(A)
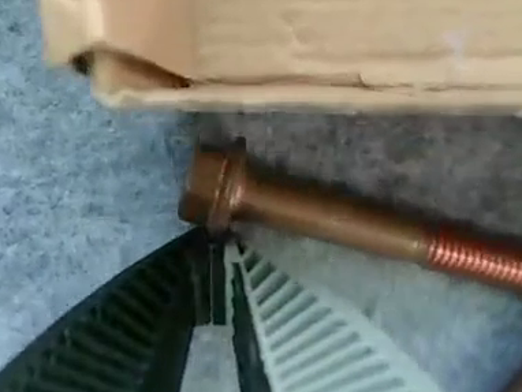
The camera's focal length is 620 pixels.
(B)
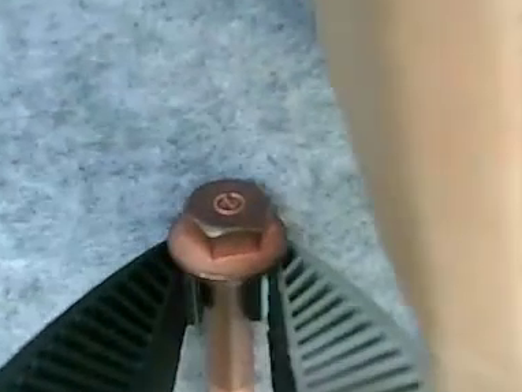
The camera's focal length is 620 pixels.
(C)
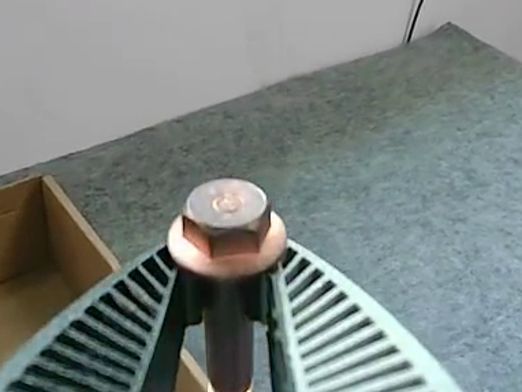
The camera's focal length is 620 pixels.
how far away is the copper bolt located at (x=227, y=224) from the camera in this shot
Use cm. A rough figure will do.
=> 11 cm
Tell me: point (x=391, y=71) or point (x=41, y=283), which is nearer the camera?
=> Point (x=41, y=283)
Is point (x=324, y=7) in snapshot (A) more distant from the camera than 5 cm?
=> Yes
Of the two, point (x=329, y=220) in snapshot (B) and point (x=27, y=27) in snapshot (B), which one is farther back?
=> Point (x=329, y=220) in snapshot (B)
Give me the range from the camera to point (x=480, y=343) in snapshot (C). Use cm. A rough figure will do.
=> 36 cm
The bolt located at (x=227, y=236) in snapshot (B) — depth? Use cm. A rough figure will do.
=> 11 cm
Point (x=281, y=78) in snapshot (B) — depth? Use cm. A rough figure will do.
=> 10 cm
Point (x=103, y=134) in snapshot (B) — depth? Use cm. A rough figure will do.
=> 10 cm
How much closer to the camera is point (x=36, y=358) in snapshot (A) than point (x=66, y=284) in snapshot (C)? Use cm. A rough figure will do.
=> 30 cm
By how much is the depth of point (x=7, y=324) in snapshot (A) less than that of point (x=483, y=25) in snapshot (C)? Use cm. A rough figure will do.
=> 65 cm
